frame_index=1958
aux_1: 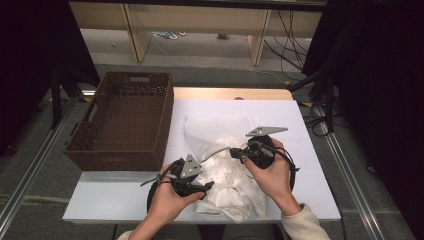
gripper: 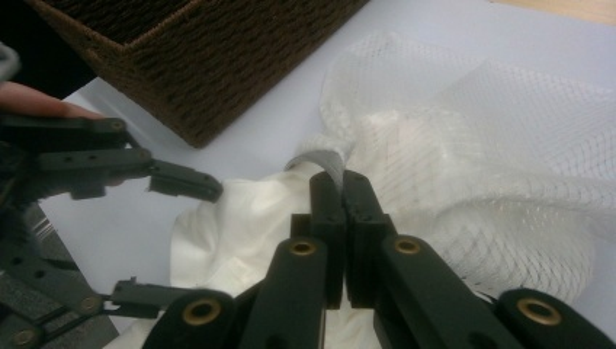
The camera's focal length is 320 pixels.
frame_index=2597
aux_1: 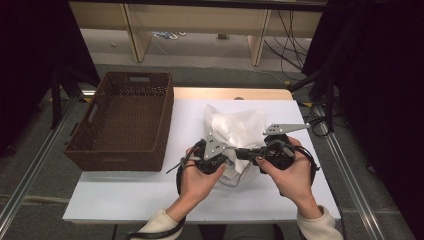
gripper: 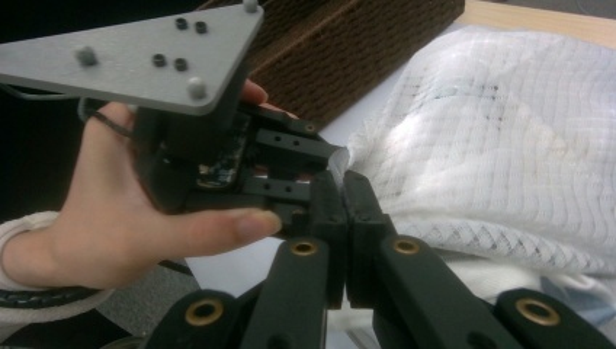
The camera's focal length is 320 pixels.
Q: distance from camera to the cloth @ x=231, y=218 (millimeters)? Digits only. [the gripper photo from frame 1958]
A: 167
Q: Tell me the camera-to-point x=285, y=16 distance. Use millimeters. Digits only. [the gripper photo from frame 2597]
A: 552
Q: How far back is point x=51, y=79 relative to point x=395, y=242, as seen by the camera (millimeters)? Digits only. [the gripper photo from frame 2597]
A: 20
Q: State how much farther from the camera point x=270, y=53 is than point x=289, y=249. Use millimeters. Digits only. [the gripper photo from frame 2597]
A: 467
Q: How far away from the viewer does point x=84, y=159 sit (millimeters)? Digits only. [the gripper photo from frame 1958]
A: 157
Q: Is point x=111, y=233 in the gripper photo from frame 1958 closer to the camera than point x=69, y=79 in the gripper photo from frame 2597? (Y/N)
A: N
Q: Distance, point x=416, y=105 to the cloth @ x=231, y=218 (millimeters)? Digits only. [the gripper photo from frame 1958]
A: 211
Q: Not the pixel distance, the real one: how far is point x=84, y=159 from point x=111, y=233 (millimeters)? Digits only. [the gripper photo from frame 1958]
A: 167
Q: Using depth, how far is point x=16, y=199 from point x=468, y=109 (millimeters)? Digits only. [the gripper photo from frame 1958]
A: 317
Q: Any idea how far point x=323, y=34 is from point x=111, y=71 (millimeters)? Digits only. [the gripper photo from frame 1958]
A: 234
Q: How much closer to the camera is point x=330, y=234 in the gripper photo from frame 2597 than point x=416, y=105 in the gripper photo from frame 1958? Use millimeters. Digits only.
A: 216
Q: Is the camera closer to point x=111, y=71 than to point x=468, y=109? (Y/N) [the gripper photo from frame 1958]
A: N
